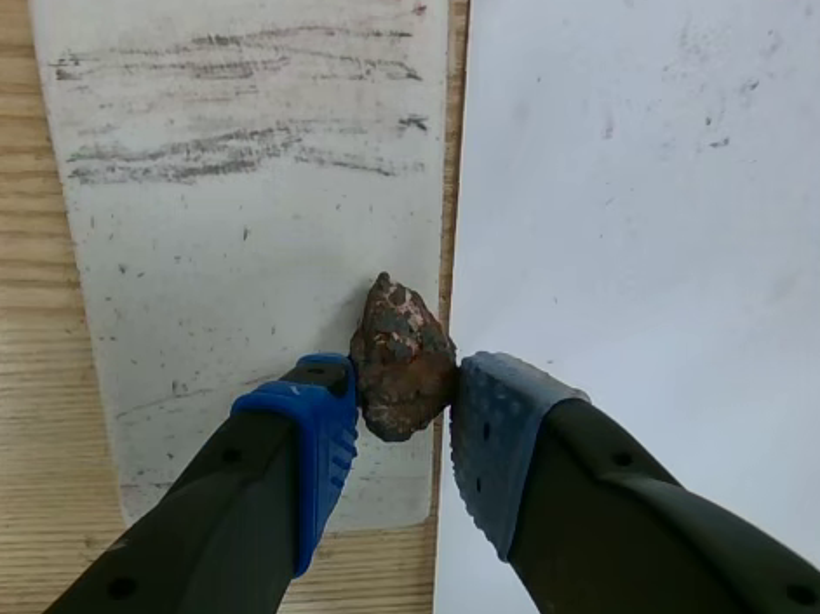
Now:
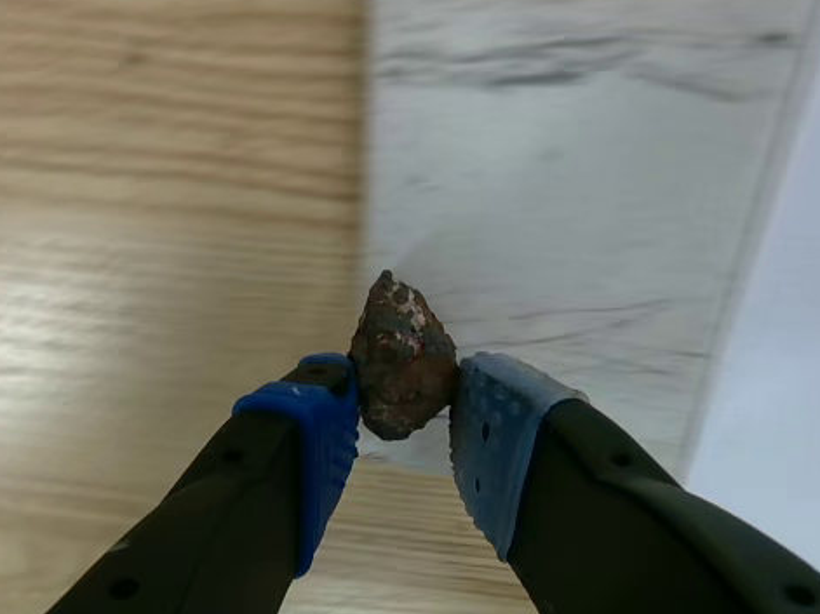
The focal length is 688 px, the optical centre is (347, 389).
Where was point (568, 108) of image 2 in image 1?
[249, 192]
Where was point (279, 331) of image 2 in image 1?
[35, 416]
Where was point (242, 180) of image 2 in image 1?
out of view
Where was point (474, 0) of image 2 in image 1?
[140, 104]
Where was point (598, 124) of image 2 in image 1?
[279, 204]
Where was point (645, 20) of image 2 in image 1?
[297, 112]
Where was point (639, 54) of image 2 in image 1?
[301, 142]
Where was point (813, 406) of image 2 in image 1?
hidden
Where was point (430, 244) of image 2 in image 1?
[151, 324]
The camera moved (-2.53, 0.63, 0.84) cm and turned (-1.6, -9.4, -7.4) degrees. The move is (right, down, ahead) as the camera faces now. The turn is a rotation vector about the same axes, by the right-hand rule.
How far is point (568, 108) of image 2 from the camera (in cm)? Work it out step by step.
Same point in image 1: (249, 192)
Lens distortion: small
With the camera's turn undone = (249, 192) rotated by (1.6, 9.4, 7.4) degrees = (389, 169)
Disparity in x = 389 - 568 = -179 px
Pixels from centre = 389 - 347 = 42 px
Depth = (focal length × move right - pixels from centre × move ahead) / disparity = (688 × (-2.53) - 42 × 0.84) / (-179) = (-1740.64 - 35.28) / (-179) = -1775.92 / (-179) = 9.9 cm
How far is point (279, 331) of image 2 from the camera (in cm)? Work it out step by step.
Same point in image 1: (35, 416)
Lens distortion: small
With the camera's turn undone = (35, 416) rotated by (1.6, 9.4, 7.4) degrees = (163, 365)
Disparity in x = 163 - 279 = -116 px
Pixels from centre = 163 - 347 = -184 px
Depth = (focal length × move right - pixels from centre × move ahead) / disparity = (688 × (-2.53) - (-184) × 0.84) / (-116) = (-1740.64 - (-154.56)) / (-116) = -1586.08 / (-116) = 13.7 cm
